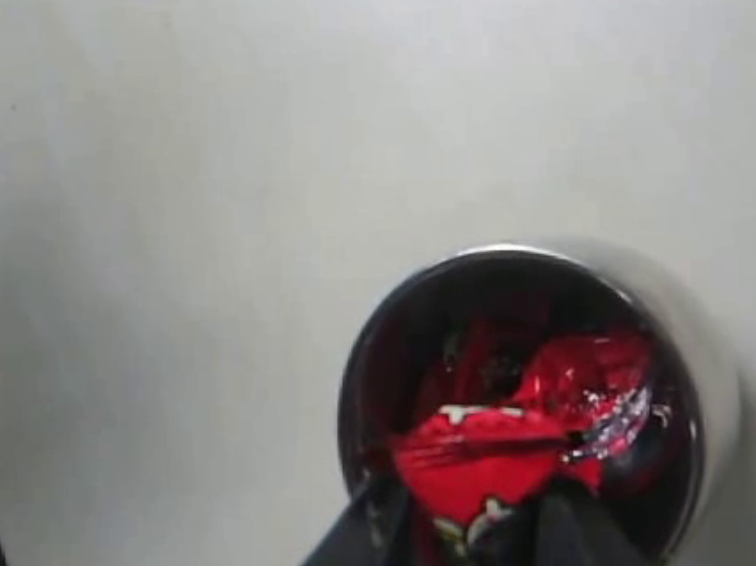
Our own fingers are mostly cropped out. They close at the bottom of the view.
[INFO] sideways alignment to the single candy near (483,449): 1 mm to the right.
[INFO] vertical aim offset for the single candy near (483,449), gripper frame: 11 mm up.
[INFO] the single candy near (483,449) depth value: 121 mm.
